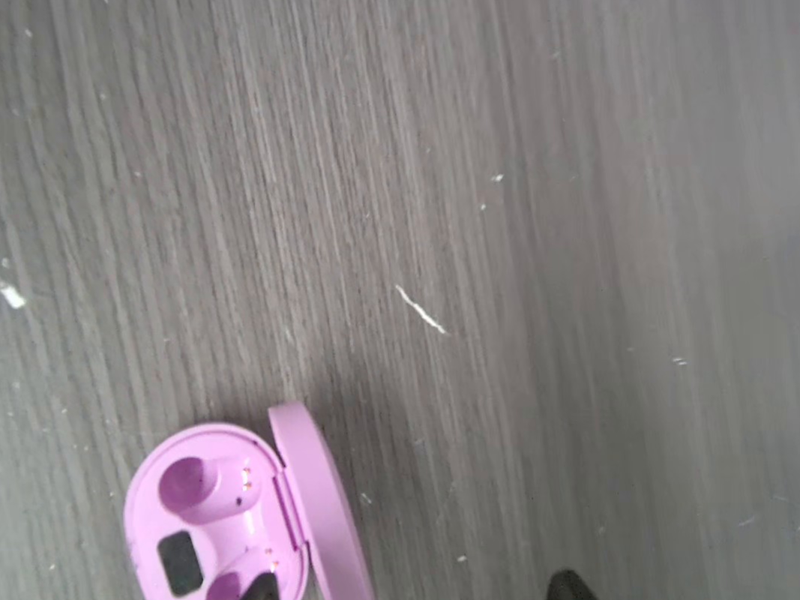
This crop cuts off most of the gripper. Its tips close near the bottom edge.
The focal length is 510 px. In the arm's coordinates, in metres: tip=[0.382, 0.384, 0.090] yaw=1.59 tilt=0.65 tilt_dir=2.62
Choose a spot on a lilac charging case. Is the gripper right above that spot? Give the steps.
Lilac charging case: at (234, 512)
Going straight down, the gripper lands at: (331, 493)
Offset right in the image: about -0.030 m
Offset up in the image: about 0.002 m
Image right, in the arm's axes = (cos(yaw), sin(yaw)) = (cos(1.59), sin(1.59)) = (-0.019, 1.000)
Image up, in the arm's axes = (-sin(yaw), cos(yaw)) = (-1.000, -0.019)
Move = offset right * image right + offset up * image up = -0.030 * (-0.019, 1.000) + 0.002 * (-1.000, -0.019) = (-0.001, -0.030) m
Target = tip + move = (0.382, 0.384) + (-0.001, -0.030) = (0.381, 0.354) m
Length of the move = sqrt((-0.001)^2 + (-0.030)^2) = 0.030 m
Lined up (within 0.02 m)? 0.030 >= 0.02, so no
